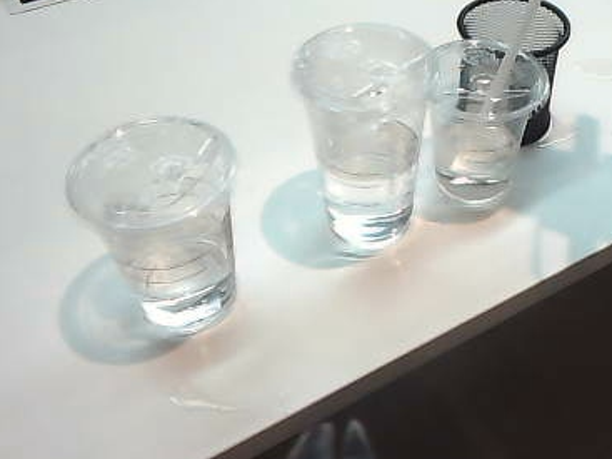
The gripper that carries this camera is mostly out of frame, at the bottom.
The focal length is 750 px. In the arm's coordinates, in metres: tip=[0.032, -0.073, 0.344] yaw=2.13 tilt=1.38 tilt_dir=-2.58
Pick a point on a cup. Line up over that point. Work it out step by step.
Cup: at (150, 184)
Where the gripper would land: below the picture
Gap right in the picture ≈ -0.148 m
Gap up in the picture ≈ 0.279 m
Picture right, in the arm's axes = (cos(yaw), sin(yaw)) = (cos(2.13), sin(2.13)) = (-0.531, 0.848)
Picture up, in the arm's axes = (-sin(yaw), cos(yaw)) = (-0.848, -0.531)
Move = gap right × picture right + gap up × picture up = -0.148 × (-0.531, 0.848) + 0.279 × (-0.848, -0.531) = (-0.158, -0.274) m
New position = tip + move = (0.032, -0.073) + (-0.158, -0.274) = (-0.126, -0.347) m
Distance to move = √((-0.158)² + (-0.274)²) = 0.316 m
Already lined up (within 0.02 m)? 0.316 ≥ 0.02, so no
